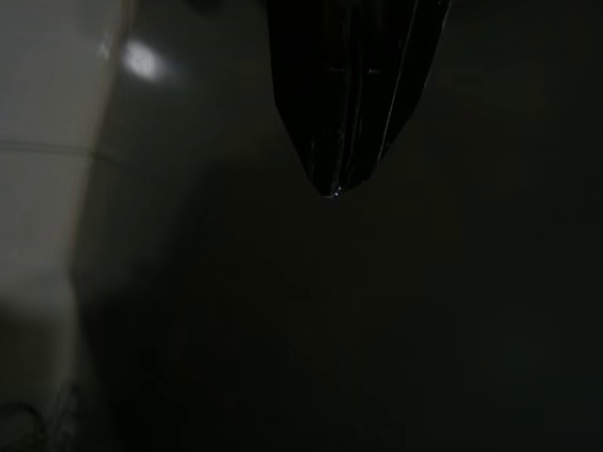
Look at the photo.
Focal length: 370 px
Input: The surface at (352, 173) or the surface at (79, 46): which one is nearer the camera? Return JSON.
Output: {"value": "surface at (352, 173)"}
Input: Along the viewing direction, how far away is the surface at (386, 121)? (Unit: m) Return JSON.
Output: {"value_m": 0.078}
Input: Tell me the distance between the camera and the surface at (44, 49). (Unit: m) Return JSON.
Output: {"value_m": 0.855}
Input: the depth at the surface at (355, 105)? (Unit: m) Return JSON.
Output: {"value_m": 0.074}
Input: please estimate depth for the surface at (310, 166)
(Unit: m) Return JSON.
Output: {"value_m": 0.089}
